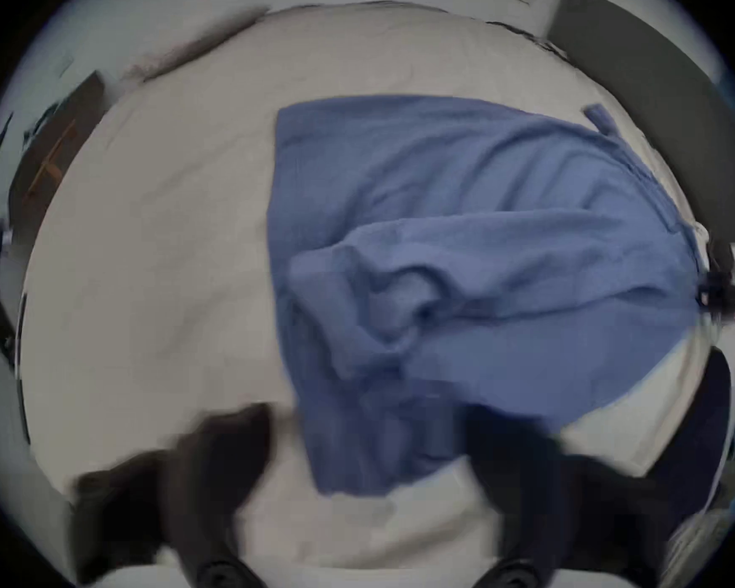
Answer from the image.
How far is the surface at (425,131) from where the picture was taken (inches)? 6.1 inches
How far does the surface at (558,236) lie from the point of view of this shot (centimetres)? 14.6 centimetres
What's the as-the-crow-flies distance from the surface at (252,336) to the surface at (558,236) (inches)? 9.0 inches
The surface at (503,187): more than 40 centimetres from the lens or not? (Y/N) N
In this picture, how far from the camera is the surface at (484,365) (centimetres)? 14.1 centimetres
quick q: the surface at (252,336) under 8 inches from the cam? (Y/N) Y
